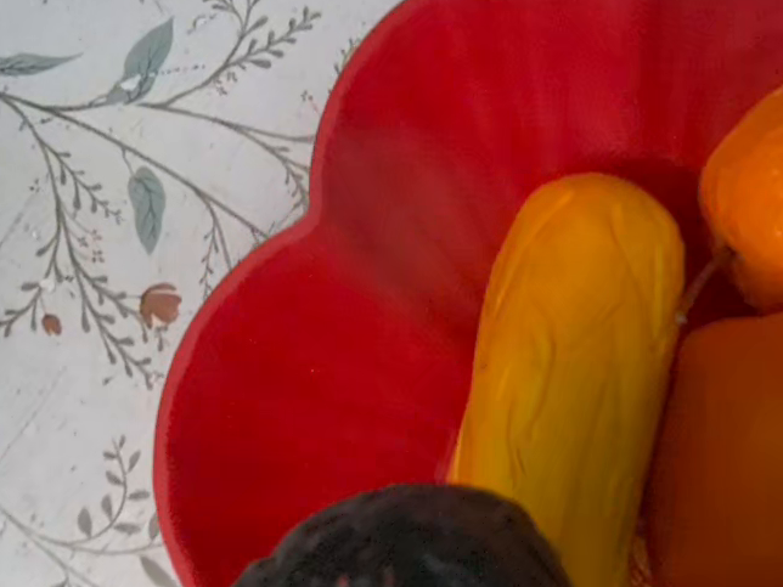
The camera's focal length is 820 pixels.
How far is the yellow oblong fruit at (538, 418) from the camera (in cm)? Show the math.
Physical size ≈ 4.1 cm
Edges: (465, 405), (654, 439)
Size in pixels = √((654 - 465)² + (439 - 405)²) = 192 px
Distance = focal length · physical size / size in pixels = 820 · 4.1 / 192 = 17.5 cm
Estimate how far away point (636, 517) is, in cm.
17.8
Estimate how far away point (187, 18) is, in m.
0.236
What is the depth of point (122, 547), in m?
0.218
